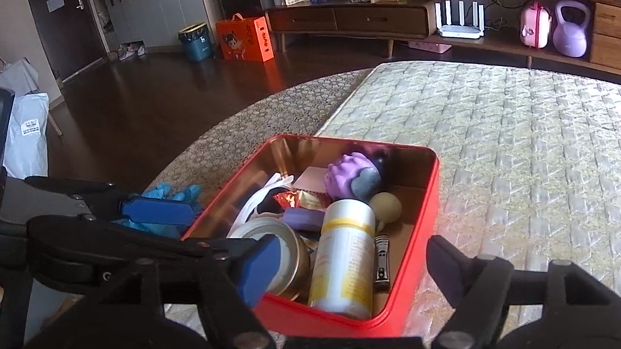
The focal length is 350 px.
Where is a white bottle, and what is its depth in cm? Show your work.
Pixel: (345, 255)
Opposite edges: (316, 254), (374, 262)
Size in pixels = √((374 - 316)² + (262 - 254)²) = 59 px
Real size ≈ 4.3 cm
Distance = focal length × real size / size in pixels = 350 × 4.3 / 59 = 25.5 cm
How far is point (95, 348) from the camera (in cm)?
4.3
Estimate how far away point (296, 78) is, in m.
1.928
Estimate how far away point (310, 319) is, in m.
0.201
